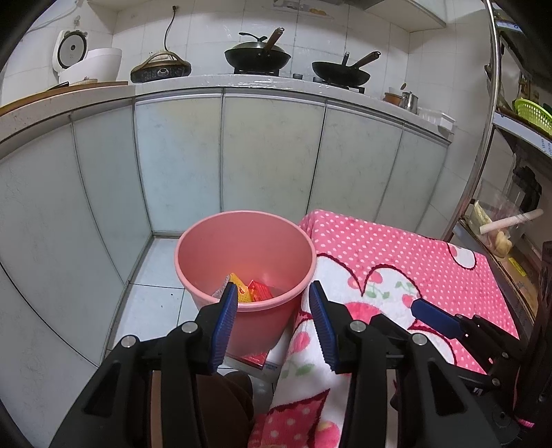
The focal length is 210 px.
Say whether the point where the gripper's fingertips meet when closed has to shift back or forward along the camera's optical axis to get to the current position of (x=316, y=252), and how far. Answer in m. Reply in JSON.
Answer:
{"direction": "forward", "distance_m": 0.198}

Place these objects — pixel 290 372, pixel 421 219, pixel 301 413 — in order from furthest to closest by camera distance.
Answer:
pixel 421 219, pixel 290 372, pixel 301 413

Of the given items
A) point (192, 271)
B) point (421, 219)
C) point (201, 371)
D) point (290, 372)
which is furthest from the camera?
point (421, 219)

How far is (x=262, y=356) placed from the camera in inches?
15.69

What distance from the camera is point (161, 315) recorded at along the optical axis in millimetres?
677

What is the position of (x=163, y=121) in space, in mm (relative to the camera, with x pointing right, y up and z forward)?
(-430, 435, 659)

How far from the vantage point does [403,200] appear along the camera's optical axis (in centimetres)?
99.2

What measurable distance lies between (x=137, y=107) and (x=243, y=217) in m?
0.69

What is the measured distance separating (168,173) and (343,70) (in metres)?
0.93

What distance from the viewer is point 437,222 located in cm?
95.7

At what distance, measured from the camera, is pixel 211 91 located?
2.043ft

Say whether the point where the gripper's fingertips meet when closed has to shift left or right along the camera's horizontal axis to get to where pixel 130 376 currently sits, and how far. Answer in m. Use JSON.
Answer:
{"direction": "left", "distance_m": 0.048}

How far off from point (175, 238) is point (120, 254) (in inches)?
14.40

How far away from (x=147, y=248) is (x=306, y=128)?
912 mm

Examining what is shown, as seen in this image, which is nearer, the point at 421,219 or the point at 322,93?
the point at 322,93

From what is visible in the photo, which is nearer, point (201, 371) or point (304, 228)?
point (201, 371)

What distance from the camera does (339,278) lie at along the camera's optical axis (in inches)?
11.74

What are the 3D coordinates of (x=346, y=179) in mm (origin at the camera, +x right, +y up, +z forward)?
(323, 245, 898)

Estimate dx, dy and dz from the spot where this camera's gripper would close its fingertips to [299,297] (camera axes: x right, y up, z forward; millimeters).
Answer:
(36, -57, 164)

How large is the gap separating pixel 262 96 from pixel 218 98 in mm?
159

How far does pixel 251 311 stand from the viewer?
0.796 feet

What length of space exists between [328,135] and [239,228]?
0.59 m

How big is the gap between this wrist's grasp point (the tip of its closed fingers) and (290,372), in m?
0.12

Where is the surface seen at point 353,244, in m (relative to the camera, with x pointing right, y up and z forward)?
(0.144, -0.018, 0.370)

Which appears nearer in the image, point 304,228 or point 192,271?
point 192,271

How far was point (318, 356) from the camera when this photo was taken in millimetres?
197

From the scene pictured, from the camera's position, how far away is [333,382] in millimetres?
176
